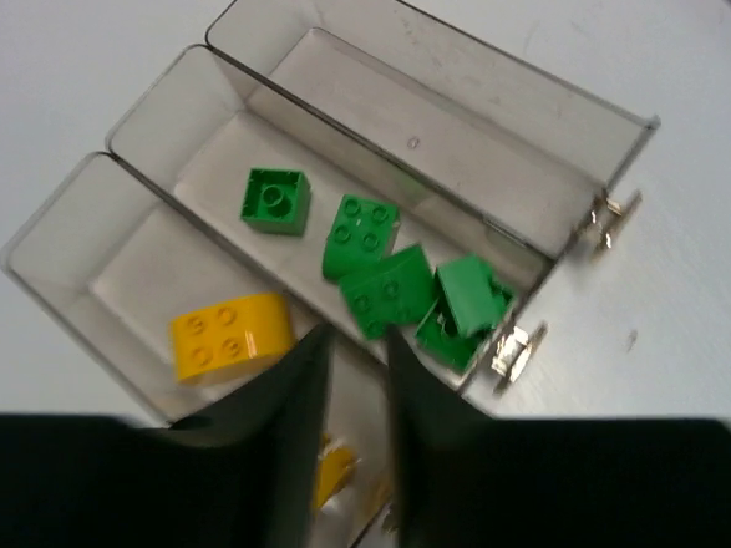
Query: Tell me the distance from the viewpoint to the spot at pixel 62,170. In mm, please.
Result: ~337 millimetres
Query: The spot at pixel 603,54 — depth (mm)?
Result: ~294 millimetres
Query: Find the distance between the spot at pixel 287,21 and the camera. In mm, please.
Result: ~312 millimetres
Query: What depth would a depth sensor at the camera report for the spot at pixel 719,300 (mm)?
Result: ~245 millimetres
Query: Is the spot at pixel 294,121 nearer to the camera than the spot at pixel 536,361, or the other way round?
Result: the spot at pixel 536,361
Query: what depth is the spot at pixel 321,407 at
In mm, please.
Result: ~126 millimetres
